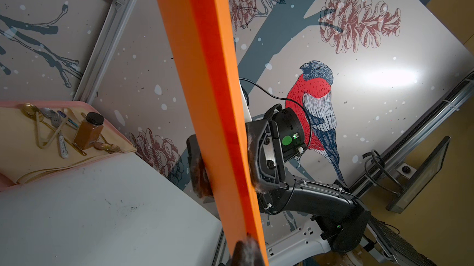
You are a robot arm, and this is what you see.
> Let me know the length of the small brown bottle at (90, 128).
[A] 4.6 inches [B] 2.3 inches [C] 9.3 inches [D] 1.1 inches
A
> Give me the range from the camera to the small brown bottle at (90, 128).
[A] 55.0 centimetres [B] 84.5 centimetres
A
